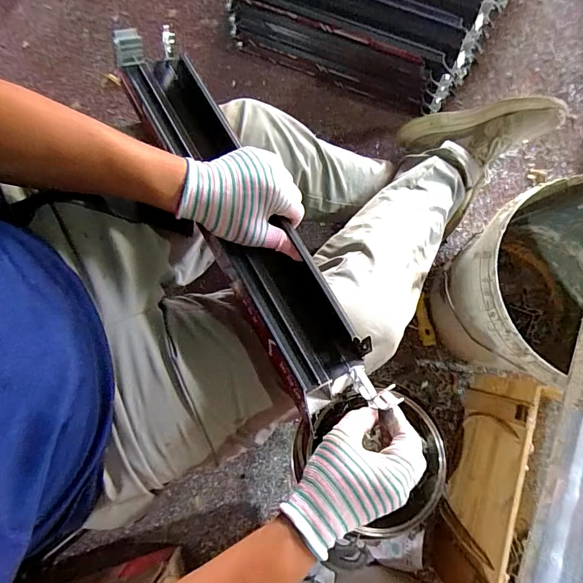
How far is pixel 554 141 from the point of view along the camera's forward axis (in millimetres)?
906

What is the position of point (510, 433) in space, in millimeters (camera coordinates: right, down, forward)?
(341, 221, 605)

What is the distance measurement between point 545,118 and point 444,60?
220mm

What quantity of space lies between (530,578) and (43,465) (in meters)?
0.503

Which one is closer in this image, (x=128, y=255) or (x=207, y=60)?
(x=128, y=255)

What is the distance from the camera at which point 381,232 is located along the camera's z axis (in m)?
0.563

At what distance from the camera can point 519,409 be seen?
597mm

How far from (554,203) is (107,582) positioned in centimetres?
99.1

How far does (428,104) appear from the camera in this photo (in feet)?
2.751

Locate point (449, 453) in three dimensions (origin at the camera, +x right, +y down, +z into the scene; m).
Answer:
(0.309, 0.316, 0.760)

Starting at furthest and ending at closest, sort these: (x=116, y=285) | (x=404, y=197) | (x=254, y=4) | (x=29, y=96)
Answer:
1. (x=254, y=4)
2. (x=404, y=197)
3. (x=116, y=285)
4. (x=29, y=96)

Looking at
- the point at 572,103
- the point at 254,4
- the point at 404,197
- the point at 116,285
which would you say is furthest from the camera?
the point at 572,103

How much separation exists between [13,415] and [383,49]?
2.777 ft

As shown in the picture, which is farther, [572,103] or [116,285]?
[572,103]

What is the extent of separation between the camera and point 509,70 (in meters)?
0.953

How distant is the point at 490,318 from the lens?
20.76 inches

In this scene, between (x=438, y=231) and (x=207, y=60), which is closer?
(x=438, y=231)

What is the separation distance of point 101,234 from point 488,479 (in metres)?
0.685

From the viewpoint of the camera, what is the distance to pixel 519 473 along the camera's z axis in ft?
1.884

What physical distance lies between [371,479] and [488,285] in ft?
1.048

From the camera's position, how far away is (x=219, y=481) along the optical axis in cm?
77.7

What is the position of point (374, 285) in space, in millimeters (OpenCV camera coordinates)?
(103, -7, 480)

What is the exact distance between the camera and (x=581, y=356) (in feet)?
1.553
